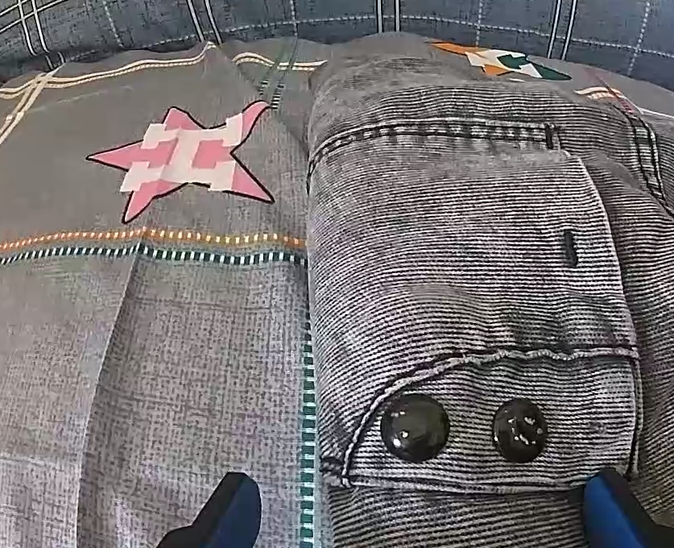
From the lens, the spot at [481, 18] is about 14.8 in away.
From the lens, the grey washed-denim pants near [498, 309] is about 4.6 in away.
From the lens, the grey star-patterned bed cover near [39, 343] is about 6.6 in away.
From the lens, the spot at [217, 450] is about 5.6 in away.
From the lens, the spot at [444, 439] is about 4.0 in away.
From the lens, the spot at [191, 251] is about 7.6 in away.
